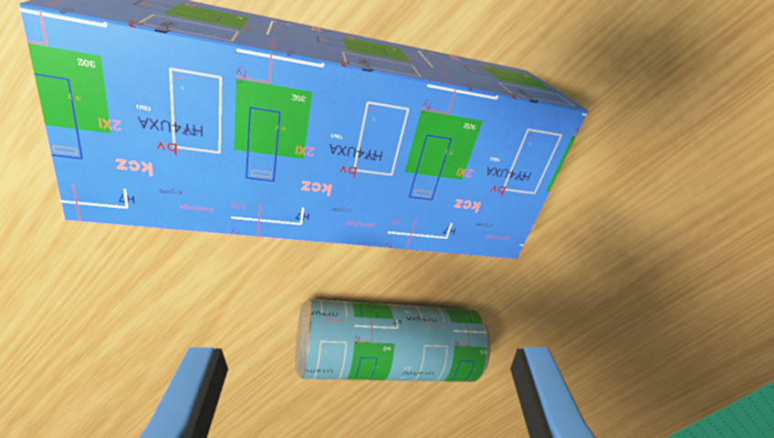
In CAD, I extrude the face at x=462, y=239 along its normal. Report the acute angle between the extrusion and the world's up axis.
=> ~0 deg
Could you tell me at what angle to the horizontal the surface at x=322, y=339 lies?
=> ~47 deg
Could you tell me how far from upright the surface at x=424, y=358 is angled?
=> ~64 deg
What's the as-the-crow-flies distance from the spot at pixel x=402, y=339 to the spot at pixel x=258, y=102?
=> ~186 millimetres
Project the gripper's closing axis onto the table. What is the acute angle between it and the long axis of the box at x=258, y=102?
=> ~11 deg
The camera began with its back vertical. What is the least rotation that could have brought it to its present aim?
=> ~55 deg
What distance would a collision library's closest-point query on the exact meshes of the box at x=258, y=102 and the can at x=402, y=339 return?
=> ~85 millimetres
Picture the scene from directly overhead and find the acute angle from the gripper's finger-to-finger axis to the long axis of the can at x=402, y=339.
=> ~12 deg
